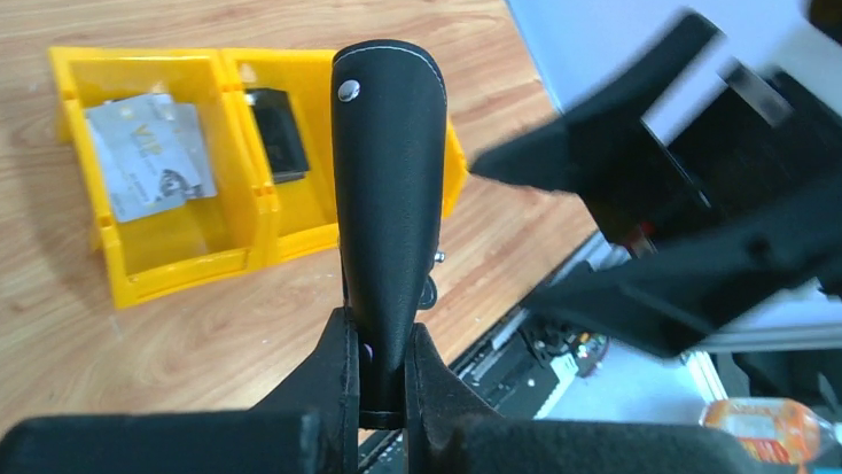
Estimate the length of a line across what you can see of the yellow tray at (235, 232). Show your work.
True size ≈ 18.5 cm
Opposite edges: (191, 49), (197, 285)
Size in pixels = √((197 − 191)² + (285 − 49)²) = 236 px
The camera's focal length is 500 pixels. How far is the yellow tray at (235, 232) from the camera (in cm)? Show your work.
Distance from the camera = focal length × true size ÷ size in pixels = 500 × 18.5 ÷ 236 = 39.2 cm
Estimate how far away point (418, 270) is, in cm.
12.2
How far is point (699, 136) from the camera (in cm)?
22.8
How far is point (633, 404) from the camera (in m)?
0.788
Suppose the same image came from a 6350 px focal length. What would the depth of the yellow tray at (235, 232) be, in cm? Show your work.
Distance from the camera = focal length × true size ÷ size in pixels = 6350 × 18.5 ÷ 236 = 497.8 cm
